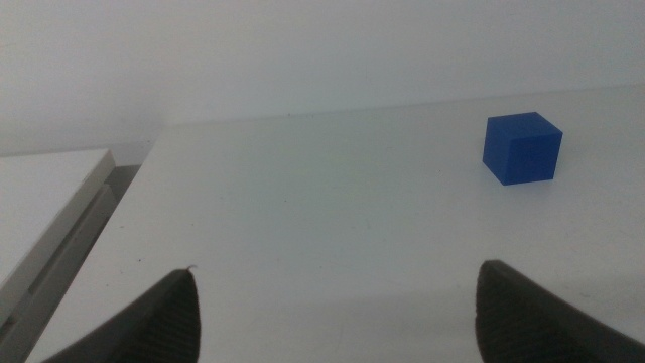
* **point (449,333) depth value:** 29.9 cm
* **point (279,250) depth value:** 38.2 cm
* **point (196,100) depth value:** 59.6 cm
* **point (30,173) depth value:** 52.2 cm
